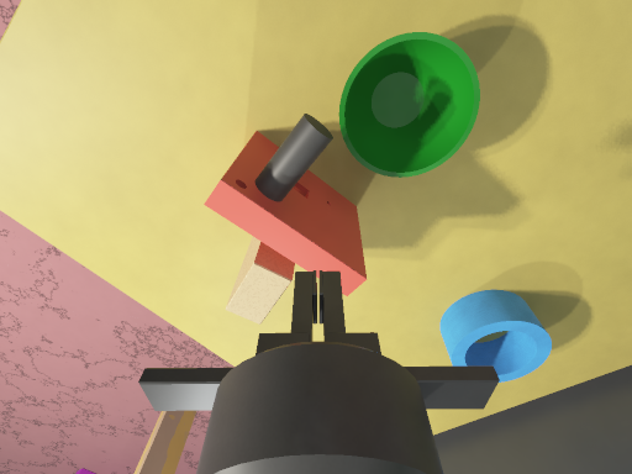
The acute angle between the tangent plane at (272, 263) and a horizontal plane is 89°.
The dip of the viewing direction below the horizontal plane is 58°.
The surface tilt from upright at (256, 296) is 90°.
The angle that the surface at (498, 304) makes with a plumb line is 0°.
